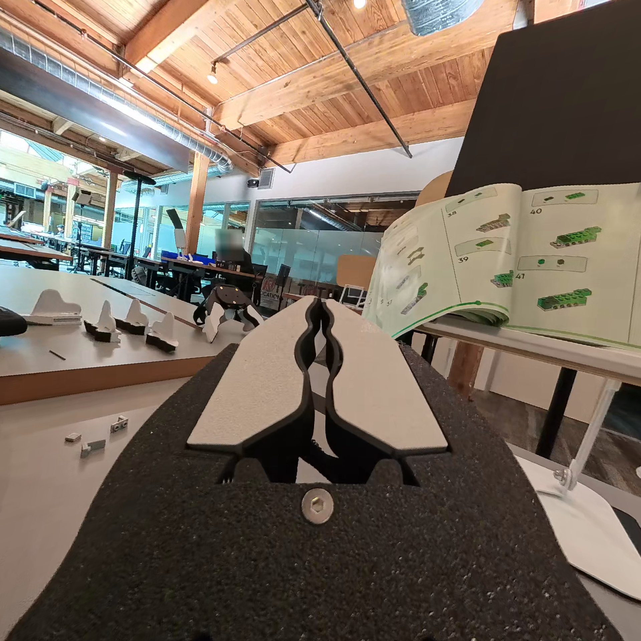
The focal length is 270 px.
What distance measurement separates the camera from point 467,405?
0.241 feet

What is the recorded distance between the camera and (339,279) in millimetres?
2032

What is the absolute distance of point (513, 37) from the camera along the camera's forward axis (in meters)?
0.387

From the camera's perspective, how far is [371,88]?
342.3 cm

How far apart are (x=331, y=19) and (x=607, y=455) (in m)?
4.582

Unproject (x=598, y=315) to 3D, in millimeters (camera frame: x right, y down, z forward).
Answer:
(253, -5, 245)

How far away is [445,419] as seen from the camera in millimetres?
70

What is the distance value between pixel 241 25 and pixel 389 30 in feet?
5.228

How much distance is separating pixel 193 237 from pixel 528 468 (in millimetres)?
5551

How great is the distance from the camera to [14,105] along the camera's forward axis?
478.2cm

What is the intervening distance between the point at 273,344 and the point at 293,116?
5337 mm

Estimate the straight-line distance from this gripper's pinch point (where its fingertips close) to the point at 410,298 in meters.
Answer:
0.187

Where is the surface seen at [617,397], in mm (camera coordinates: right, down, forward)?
(3060, 795, 2768)

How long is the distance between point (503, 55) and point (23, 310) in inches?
34.97

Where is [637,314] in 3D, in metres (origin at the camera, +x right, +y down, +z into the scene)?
(0.276, -0.005, 0.235)

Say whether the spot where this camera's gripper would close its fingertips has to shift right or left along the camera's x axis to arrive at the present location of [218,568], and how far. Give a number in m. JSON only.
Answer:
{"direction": "left", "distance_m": 0.016}

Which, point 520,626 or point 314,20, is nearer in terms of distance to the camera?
point 520,626

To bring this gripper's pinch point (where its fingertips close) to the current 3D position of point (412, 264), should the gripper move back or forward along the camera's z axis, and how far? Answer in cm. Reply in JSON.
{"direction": "forward", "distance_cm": 18.5}

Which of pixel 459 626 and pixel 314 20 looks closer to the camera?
pixel 459 626

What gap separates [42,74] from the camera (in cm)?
330.9

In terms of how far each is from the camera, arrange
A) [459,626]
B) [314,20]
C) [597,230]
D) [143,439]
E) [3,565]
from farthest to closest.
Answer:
[314,20]
[597,230]
[3,565]
[143,439]
[459,626]

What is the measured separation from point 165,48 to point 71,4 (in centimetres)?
127.7

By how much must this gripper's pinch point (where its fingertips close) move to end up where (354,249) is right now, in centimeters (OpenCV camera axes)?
(55.6, -115.0, 427.4)

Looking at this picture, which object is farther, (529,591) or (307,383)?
(307,383)

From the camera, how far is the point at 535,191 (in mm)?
311

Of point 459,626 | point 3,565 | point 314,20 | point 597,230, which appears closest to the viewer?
point 459,626

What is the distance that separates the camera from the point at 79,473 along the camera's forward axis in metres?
0.208
